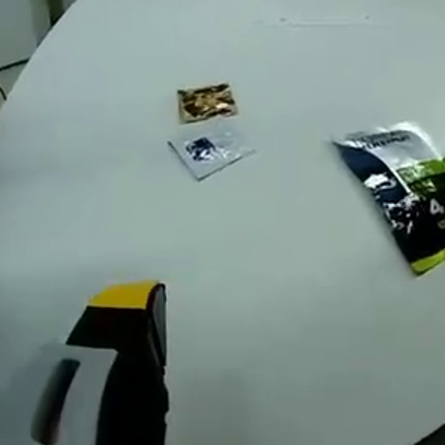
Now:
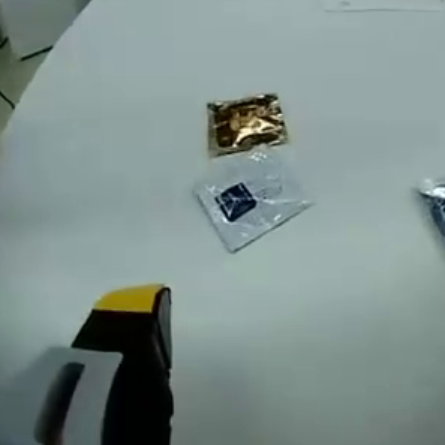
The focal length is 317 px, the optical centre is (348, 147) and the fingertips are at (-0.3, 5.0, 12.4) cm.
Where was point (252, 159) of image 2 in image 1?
[211, 124]
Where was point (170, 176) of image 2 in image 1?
[147, 136]
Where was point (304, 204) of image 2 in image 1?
[250, 151]
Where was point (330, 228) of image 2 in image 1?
[268, 164]
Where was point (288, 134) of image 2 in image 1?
[238, 109]
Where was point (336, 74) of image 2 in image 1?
[274, 70]
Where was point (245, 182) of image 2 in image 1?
[207, 137]
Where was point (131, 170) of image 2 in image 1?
[118, 134]
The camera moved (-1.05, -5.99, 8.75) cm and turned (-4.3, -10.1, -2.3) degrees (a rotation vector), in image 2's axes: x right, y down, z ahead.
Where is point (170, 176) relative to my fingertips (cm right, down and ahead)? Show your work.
In image 1: (147, 136)
Lens distortion: too large to triangulate
Estimated depth ~ 20.9 cm
Right of the camera ~ -13.3 cm
Down from the camera ~ 2.1 cm
Offset = (right, down, depth) - fingertips = (-13.3, 2.1, 20.9) - (-0.3, 5.0, 12.4) = (-13.0, -2.9, 8.5) cm
Between the fingers? no
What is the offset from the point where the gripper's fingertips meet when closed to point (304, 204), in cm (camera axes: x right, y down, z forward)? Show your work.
In image 1: (250, 151)
Lens distortion: small
Corrected for the turn = (250, 151) rotated by (4.3, 10.1, 2.3) degrees = (309, 125)
Parallax in y = 125 - 204 = -79 px
Pixels from centre = 125 - 147 = -22 px
Depth = (focal length * move down - pixels from centre * move ahead) / parallax = (317 * (-5.99) - (-22) * 8.75) / (-79) = (-1898.83 - (-192.5)) / (-79) = -1706.33 / (-79) = 21.6 cm
Right of the camera ~ -3.1 cm
Down from the camera ~ 4.0 cm
Offset = (right, down, depth) - fingertips = (-3.1, 4.0, 21.6) - (-0.3, 5.0, 12.4) = (-2.8, -1.0, 9.2) cm
Between the fingers? no
